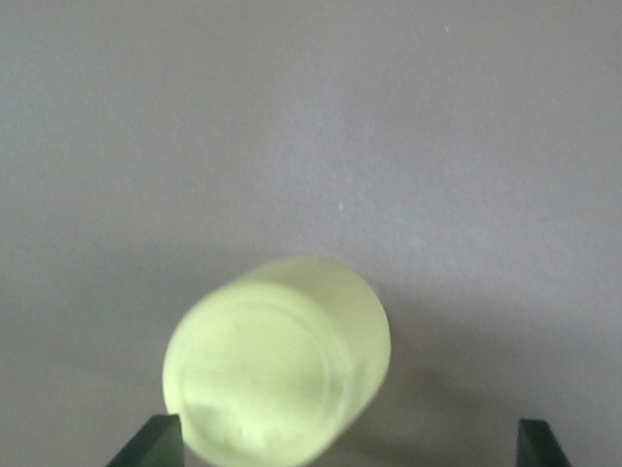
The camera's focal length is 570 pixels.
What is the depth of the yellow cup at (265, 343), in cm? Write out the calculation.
Actual size ≈ 5.5 cm
Endpoints: (231, 281), (325, 448)
Size in pixels = √((325 - 231)² + (448 - 281)²) = 192 px
Distance = focal length × actual size / size in pixels = 570 × 5.5 / 192 = 16.3 cm
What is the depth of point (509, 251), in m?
0.246
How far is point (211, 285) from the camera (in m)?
0.249
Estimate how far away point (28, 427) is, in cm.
24.6
